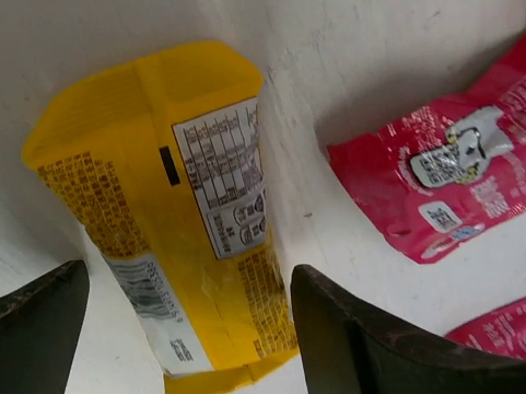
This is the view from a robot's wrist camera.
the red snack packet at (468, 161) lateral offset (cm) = 8 to the right
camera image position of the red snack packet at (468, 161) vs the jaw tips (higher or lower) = higher
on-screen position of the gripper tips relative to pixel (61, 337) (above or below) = above
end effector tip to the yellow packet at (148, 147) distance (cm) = 6
